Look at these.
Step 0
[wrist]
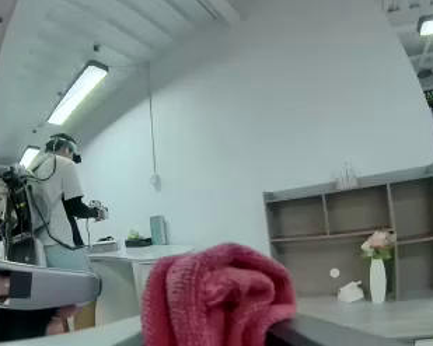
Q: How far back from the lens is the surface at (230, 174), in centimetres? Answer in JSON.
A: {"estimate_cm": 144}
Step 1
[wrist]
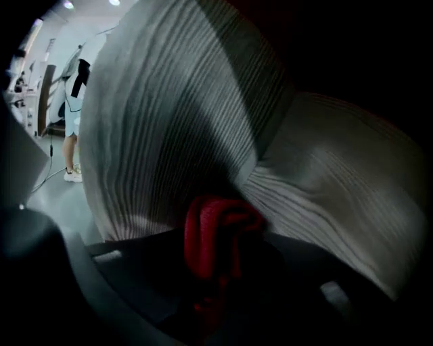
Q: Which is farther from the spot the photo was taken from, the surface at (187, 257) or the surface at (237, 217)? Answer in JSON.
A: {"estimate": "surface at (237, 217)"}
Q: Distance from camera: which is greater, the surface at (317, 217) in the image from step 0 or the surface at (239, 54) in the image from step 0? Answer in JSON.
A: {"estimate": "surface at (239, 54) in the image from step 0"}
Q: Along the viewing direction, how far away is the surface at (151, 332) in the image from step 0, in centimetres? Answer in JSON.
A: {"estimate_cm": 6}
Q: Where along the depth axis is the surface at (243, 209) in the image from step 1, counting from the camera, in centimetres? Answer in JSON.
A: {"estimate_cm": 10}
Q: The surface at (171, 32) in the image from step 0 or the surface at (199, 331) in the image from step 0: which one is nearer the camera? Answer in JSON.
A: {"estimate": "surface at (199, 331) in the image from step 0"}
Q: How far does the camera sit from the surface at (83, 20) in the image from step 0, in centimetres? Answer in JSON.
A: {"estimate_cm": 144}
